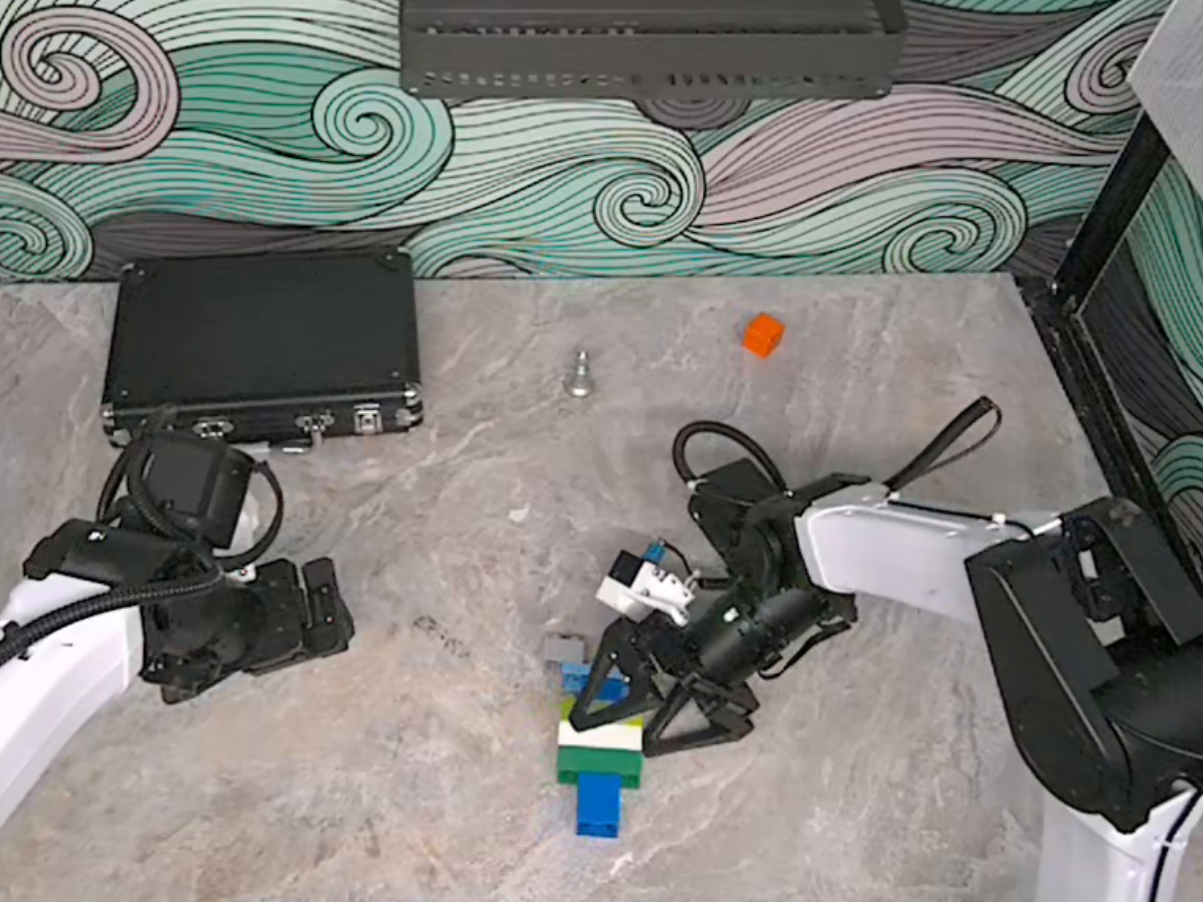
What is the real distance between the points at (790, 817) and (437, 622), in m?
0.320
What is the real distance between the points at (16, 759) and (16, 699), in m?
0.026
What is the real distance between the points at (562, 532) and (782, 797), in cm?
28.9
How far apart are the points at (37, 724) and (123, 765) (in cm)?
42.9
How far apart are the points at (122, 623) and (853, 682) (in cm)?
63.3
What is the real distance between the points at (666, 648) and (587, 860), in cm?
17.5
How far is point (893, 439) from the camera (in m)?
1.116
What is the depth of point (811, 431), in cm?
111.7
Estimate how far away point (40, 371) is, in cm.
117.0
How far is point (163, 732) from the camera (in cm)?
91.7
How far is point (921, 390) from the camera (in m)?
1.151
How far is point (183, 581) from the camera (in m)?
0.611
